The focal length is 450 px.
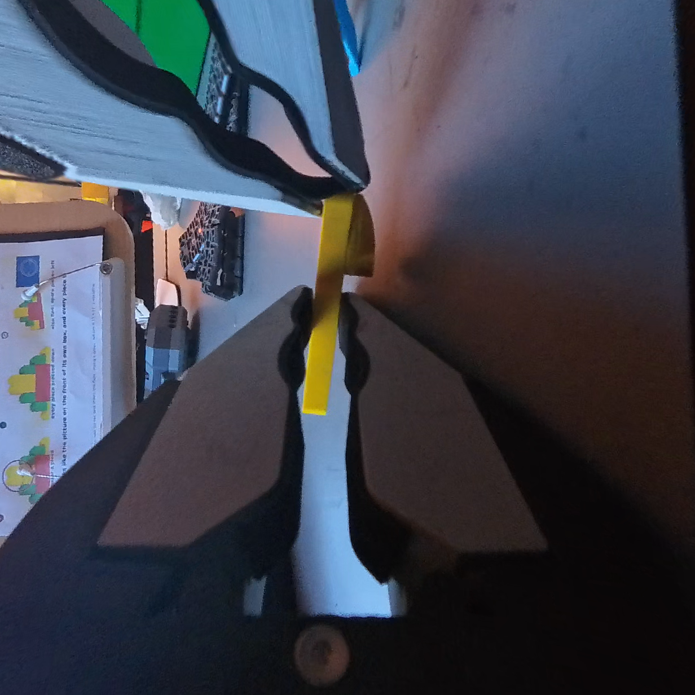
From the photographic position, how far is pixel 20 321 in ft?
1.413

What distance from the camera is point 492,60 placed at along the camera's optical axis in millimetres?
99

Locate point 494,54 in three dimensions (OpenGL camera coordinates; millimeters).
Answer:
(32, 64, -99)

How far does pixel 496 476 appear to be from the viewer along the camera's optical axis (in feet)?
0.251

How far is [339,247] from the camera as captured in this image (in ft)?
0.412

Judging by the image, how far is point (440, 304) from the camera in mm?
117

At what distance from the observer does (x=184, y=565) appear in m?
0.062

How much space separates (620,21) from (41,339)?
0.496 metres

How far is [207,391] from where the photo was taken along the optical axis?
9.2 cm

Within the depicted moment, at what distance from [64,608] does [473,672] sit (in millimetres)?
50

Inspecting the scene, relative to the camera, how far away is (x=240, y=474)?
0.075m

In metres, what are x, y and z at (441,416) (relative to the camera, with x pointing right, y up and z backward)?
(0.018, -0.013, -0.088)

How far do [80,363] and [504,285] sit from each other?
0.439 m

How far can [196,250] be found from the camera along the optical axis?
13.18 inches

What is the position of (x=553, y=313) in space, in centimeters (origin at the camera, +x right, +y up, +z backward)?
(3.9, 0.7, -8.9)
